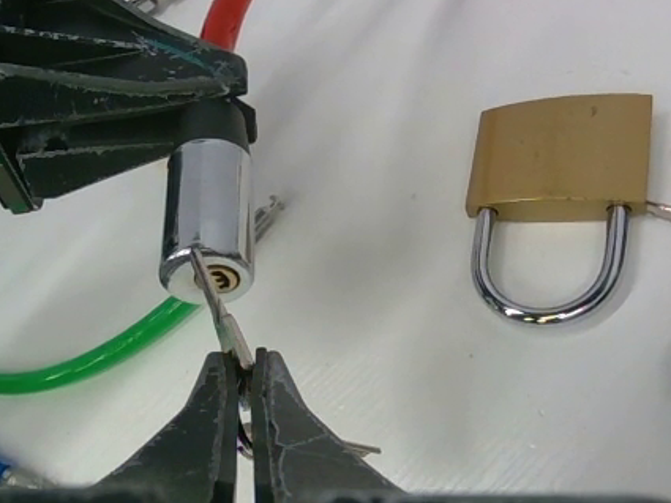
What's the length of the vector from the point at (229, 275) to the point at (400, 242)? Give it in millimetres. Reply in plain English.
The distance is about 150 mm.
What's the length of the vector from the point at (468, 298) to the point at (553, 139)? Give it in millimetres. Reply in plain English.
The distance is about 73 mm.
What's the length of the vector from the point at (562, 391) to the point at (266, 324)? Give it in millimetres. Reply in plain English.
The distance is about 132 mm.
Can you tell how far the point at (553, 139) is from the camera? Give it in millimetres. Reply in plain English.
It's 289 mm away.
